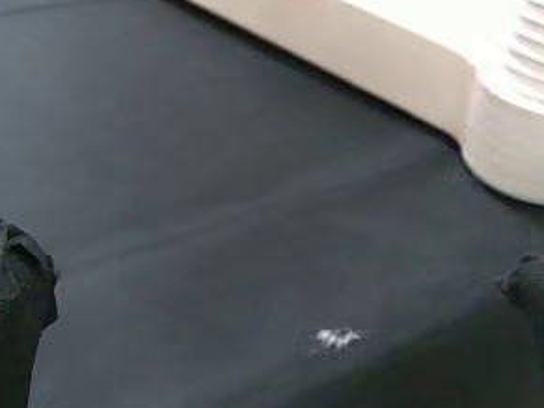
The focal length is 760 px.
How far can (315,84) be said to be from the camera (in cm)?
34.8

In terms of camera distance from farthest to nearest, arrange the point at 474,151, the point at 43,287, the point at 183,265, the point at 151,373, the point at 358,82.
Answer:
the point at 358,82 → the point at 474,151 → the point at 183,265 → the point at 151,373 → the point at 43,287

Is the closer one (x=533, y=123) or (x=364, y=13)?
(x=533, y=123)

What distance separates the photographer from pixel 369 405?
20.9 centimetres

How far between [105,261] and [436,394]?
110mm

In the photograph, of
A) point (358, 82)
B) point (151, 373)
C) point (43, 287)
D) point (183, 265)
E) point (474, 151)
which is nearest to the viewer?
point (43, 287)

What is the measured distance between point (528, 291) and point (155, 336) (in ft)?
0.436

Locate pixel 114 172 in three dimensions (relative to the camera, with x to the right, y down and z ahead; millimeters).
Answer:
(-60, -12, 282)

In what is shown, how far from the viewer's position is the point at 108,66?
0.348 meters

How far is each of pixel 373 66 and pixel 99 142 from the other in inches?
4.66

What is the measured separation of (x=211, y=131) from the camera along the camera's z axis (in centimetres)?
31.0

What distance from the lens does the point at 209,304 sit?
9.10 inches

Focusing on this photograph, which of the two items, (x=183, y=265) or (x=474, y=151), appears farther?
(x=474, y=151)

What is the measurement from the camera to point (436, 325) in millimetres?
230

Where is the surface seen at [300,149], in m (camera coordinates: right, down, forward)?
(0.011, -0.022, 0.305)

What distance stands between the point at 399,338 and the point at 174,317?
6.6 cm

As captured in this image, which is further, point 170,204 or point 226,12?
point 226,12

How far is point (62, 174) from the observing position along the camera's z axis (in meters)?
0.278

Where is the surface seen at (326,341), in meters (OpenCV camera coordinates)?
(0.015, 0.040, 0.223)

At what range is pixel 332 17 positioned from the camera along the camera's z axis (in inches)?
12.88

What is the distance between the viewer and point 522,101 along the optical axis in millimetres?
257

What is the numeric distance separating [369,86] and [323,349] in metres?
0.144
